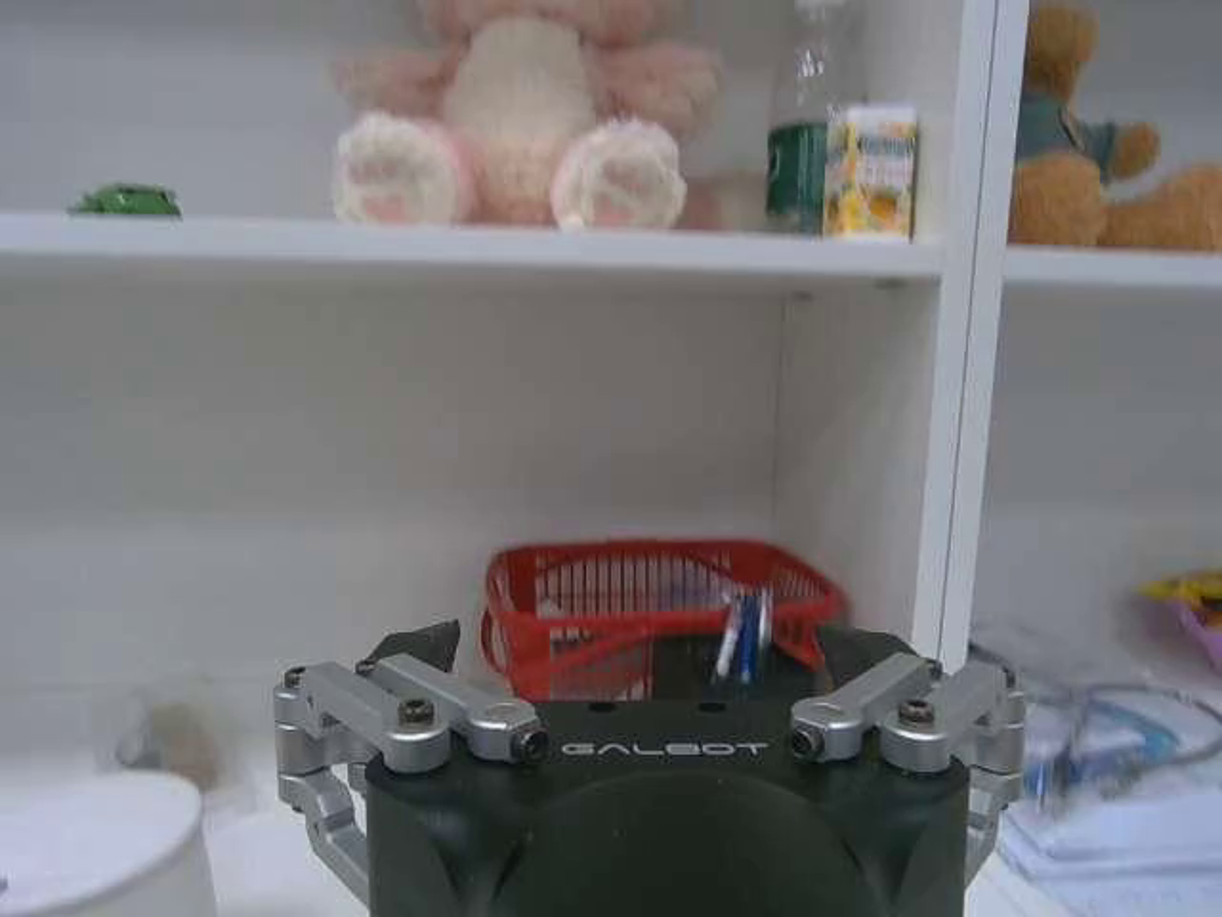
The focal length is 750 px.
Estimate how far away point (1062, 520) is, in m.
0.72
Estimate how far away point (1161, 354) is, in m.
0.70
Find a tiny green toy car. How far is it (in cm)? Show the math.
Pixel: (126, 199)
Edges: (81, 199), (176, 202)
Size in pixels = √((176 - 81)² + (202 - 199)²) = 95 px
Physical size ≈ 4.8 cm
Depth = focal length · physical size / size in pixels = 750 · 4.8 / 95 = 37.9 cm
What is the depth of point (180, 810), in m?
0.31
